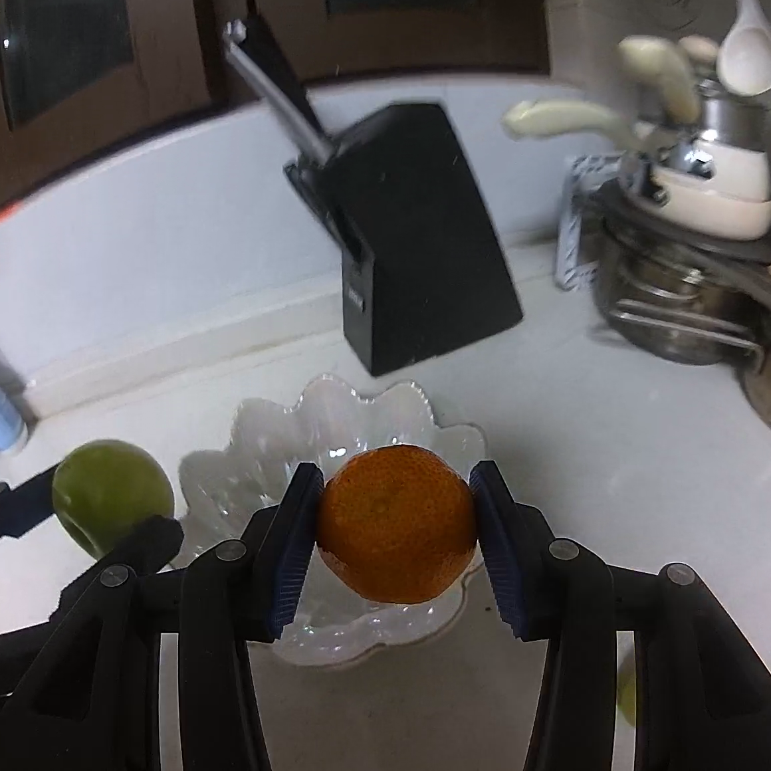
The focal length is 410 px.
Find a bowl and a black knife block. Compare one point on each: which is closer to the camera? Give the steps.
Bowl: pixel (331, 424), depth ≈ 28.5 cm
Black knife block: pixel (428, 286), depth ≈ 33.9 cm
Comparison: 28.5 < 33.9
Closer to the camera: bowl
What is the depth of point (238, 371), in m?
0.412
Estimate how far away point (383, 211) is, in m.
0.284
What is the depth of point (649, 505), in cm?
23.8
